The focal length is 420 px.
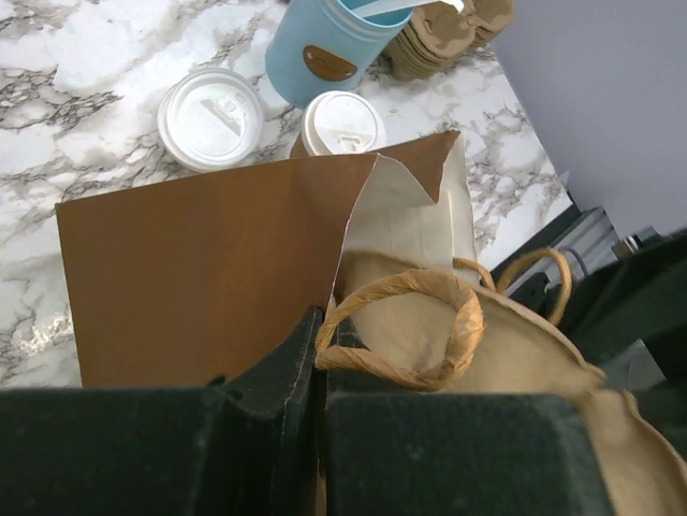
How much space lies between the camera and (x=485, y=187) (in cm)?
61.6

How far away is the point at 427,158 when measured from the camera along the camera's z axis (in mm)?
194

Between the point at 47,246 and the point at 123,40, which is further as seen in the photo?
the point at 123,40

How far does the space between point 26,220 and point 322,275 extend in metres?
0.340

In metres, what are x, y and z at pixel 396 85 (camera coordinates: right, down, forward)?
(0.069, -0.243, 0.574)

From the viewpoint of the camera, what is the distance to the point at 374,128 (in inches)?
16.51

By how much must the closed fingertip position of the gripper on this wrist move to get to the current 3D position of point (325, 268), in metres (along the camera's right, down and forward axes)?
(-0.001, -0.017, 0.006)

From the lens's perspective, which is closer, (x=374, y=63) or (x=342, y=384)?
(x=342, y=384)

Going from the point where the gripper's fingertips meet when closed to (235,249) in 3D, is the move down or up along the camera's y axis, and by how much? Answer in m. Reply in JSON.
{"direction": "up", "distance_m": 0.025}

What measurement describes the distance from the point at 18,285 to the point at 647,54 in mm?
780

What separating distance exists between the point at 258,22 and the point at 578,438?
1.855ft

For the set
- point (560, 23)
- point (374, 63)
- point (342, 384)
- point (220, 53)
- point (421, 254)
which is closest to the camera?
point (342, 384)

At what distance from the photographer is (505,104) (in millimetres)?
668

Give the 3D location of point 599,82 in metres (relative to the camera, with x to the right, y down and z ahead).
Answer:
(0.380, -0.271, 0.623)

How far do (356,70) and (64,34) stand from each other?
284 mm

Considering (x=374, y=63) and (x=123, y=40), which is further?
(x=374, y=63)

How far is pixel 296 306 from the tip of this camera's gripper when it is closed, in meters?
0.022

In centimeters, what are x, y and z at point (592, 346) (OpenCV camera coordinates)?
(8.4, 2.8, 14.2)

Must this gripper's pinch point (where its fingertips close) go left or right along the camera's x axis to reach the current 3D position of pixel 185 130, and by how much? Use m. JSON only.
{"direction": "left", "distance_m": 0.149}

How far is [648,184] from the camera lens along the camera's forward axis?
2.127 feet

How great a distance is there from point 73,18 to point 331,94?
26.2 cm

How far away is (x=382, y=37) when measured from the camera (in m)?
0.390

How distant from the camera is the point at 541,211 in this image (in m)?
0.662

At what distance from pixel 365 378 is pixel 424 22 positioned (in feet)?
1.890

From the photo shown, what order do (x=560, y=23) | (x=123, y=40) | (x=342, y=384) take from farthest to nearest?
(x=560, y=23) → (x=123, y=40) → (x=342, y=384)

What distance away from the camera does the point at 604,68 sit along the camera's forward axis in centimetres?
60.9

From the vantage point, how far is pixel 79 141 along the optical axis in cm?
38.9
